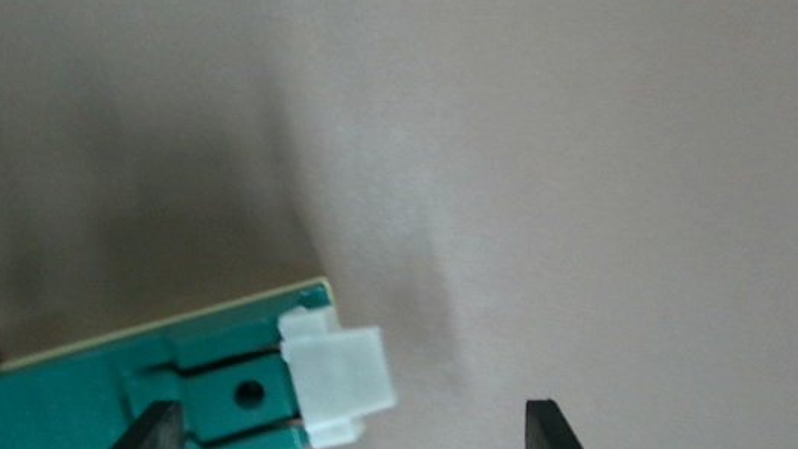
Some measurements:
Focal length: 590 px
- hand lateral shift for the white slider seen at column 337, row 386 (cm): 0.5 to the left
